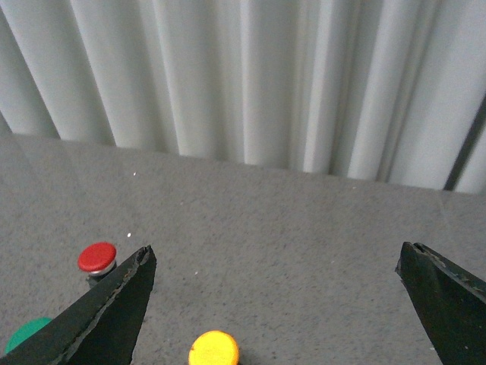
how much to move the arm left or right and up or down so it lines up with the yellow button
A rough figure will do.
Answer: 1 inch to the left; 6 inches down
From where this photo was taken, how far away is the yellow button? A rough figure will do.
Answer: approximately 9 inches
